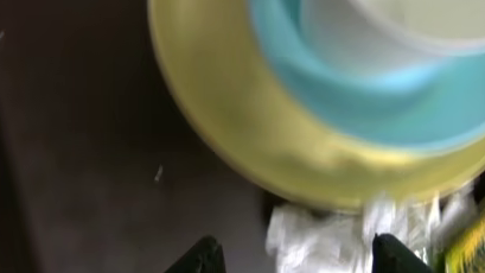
[request] If the light blue bowl at (423, 108) were slid sideways to the nearer side edge of the photo, which edge would it reach, right or left? Answer in JSON.
[reply] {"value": "right"}
[request] Would turning the camera left swing it toward or away from the light blue bowl at (423, 108)? Answer in JSON.
[reply] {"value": "away from"}
